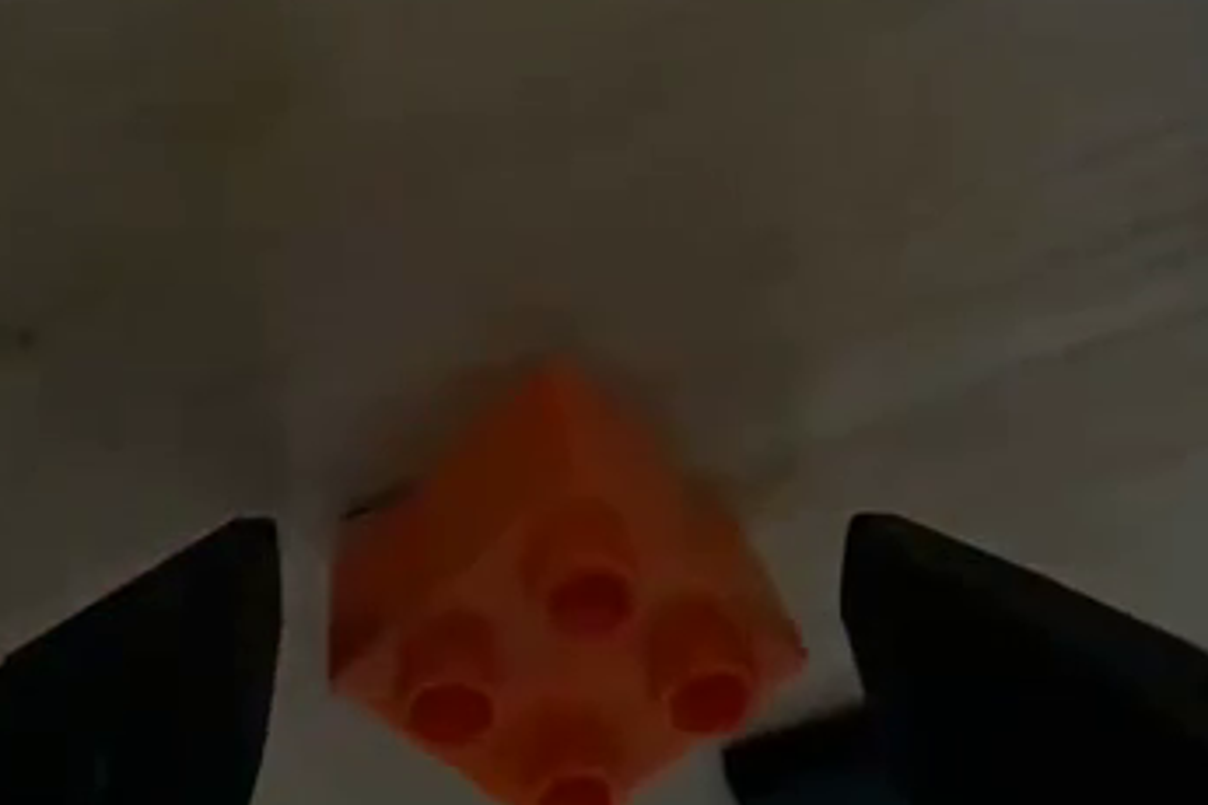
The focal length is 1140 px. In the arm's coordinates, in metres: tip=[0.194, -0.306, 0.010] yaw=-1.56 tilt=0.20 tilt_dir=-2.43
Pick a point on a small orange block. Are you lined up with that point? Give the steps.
Small orange block: at (565, 635)
Where the gripper would land: (572, 563)
Gap right in the image: about -0.004 m
Gap up in the image: about 0.003 m
Image right, in the arm's axes = (cos(yaw), sin(yaw)) = (cos(-1.56), sin(-1.56)) = (0.011, -1.000)
Image up, in the arm's axes = (-sin(yaw), cos(yaw)) = (1.000, 0.011)
Move = gap right * image right + gap up * image up = -0.004 * (0.011, -1.000) + 0.003 * (1.000, 0.011) = (0.003, 0.004) m
Goal = tip + move = (0.194, -0.306) + (0.003, 0.004) = (0.197, -0.302) m
Distance to move = sqrt(0.003^2 + 0.004^2) = 0.005 m
Lined up (within 0.02 m)? 0.005 < 0.02, so yes
